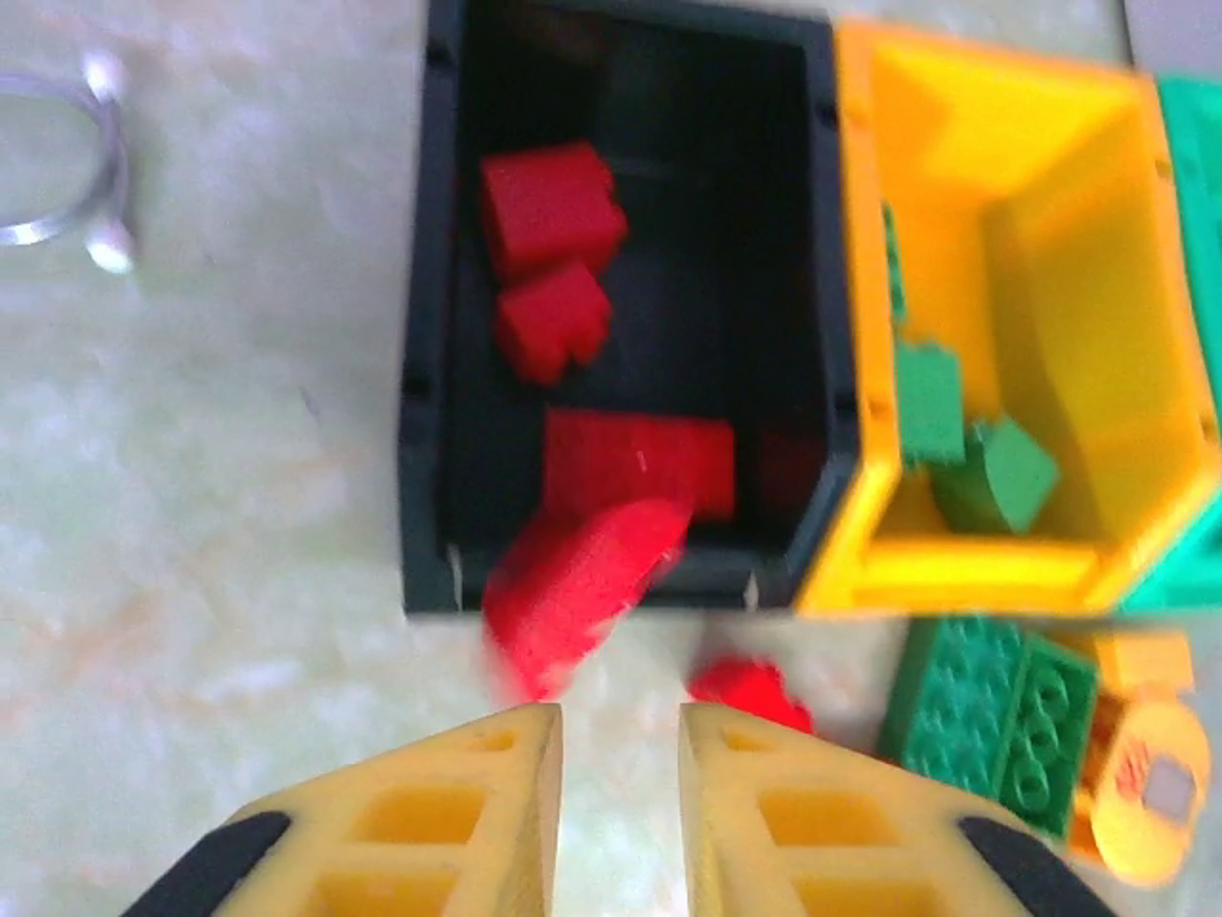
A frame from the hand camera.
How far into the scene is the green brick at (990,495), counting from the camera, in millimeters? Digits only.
261
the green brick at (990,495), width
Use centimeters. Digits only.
4.3
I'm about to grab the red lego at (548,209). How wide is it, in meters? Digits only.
0.043
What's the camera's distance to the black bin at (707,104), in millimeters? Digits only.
252
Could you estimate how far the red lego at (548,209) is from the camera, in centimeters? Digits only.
24.2
